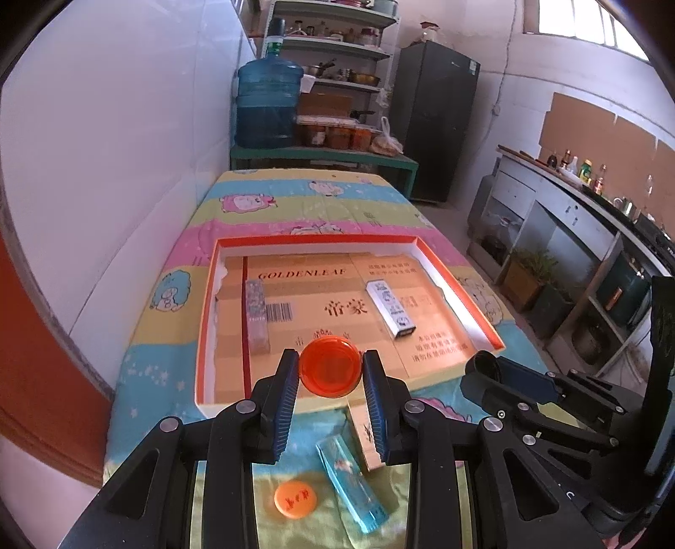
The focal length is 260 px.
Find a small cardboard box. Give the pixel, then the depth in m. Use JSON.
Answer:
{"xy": [365, 439], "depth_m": 0.171}

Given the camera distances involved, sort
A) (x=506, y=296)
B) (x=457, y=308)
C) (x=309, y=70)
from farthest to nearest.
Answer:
(x=309, y=70) > (x=506, y=296) > (x=457, y=308)

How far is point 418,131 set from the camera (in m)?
1.725

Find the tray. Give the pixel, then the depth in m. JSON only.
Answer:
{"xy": [451, 284], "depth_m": 0.323}

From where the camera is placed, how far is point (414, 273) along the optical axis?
1.192 ft

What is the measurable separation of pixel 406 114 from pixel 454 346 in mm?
2052

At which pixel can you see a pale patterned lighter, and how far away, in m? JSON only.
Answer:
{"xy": [257, 312], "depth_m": 0.244}

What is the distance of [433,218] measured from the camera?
1.948 metres

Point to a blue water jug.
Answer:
[267, 106]

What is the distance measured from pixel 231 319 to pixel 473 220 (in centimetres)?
188.8

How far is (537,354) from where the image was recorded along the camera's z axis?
0.274 metres

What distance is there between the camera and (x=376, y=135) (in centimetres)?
104.0

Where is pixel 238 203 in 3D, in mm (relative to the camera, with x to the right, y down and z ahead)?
(-190, -175, 486)

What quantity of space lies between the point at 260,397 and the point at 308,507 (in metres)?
0.120

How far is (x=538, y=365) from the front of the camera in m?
0.258

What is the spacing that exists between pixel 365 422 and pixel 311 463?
54 mm

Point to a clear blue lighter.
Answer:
(352,481)

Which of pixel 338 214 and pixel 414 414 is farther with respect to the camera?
pixel 338 214

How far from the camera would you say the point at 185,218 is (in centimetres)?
41.9

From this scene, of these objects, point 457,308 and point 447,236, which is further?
point 447,236

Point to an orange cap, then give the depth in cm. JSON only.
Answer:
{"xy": [330, 367], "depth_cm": 12.0}

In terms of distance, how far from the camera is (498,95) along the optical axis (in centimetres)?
140.5

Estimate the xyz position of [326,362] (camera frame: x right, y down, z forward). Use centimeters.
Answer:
(-0.3, 3.4, 12.0)
